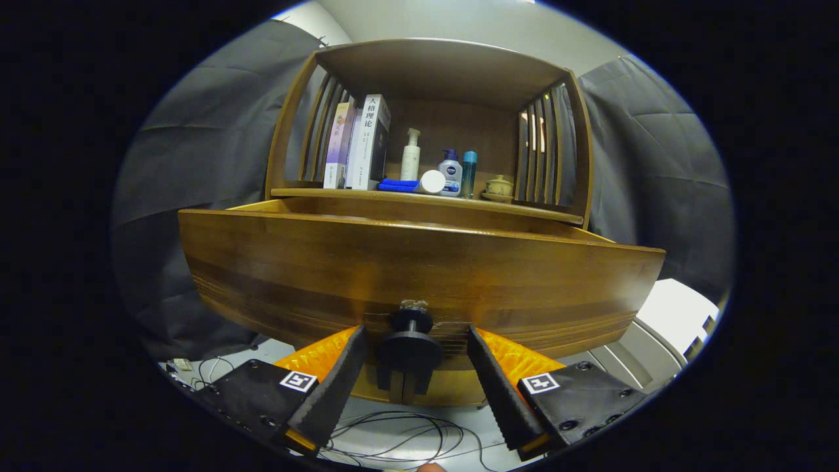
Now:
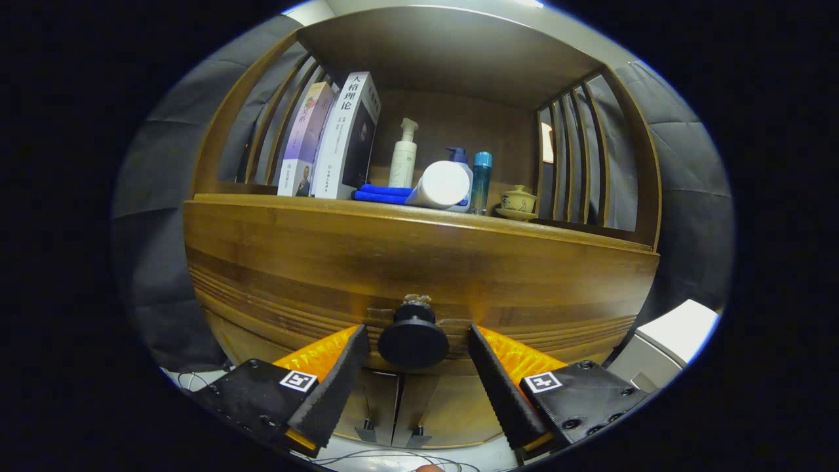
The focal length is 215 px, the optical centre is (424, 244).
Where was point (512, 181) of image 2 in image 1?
[496, 171]
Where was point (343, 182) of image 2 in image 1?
[370, 178]
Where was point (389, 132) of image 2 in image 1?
[398, 134]
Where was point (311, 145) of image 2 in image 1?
[344, 151]
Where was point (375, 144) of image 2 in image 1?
[388, 146]
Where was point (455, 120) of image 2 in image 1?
[450, 124]
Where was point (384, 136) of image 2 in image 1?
[394, 138]
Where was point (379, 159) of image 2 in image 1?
[392, 158]
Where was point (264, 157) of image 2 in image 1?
[311, 160]
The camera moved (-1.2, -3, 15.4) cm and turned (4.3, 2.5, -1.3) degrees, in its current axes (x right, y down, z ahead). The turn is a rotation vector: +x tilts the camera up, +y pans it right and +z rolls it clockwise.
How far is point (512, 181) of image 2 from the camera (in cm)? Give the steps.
Match in image 1: (496, 171)
Lens distortion: too large to triangulate
Depth ≈ 47.1 cm
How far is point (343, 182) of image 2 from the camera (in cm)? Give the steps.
Match in image 1: (370, 178)
Lens distortion: too large to triangulate
Depth ≈ 29.2 cm
